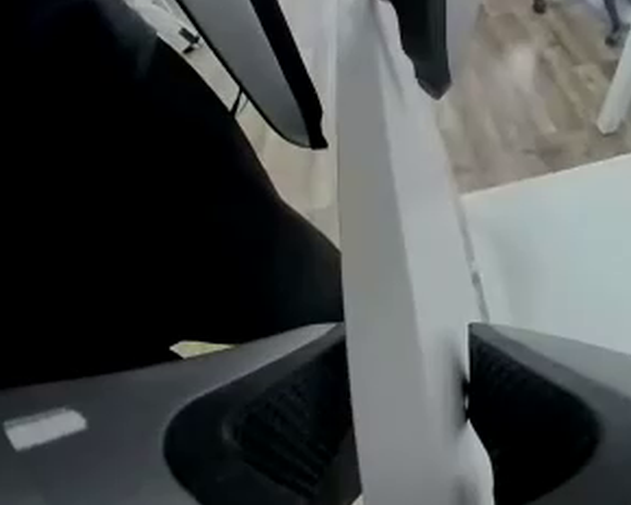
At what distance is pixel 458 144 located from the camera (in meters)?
0.96

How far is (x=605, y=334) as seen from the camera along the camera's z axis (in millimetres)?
324

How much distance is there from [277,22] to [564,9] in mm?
1640

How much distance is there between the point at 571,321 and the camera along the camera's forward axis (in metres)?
0.35

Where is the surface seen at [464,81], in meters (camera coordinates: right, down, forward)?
(0.535, -0.623, 1.014)

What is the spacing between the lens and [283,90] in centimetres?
9.9

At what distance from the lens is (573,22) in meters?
0.86

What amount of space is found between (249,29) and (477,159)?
3.287 feet

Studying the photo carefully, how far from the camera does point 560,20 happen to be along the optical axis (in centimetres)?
88.6

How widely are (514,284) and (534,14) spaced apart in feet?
4.48

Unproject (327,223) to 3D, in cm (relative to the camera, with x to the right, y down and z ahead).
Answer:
(3.7, -9.4, 108.9)

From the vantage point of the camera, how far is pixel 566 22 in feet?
2.85

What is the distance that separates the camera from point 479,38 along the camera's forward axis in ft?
3.42

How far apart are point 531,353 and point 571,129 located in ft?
3.59

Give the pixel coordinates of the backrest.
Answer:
[384, 205]
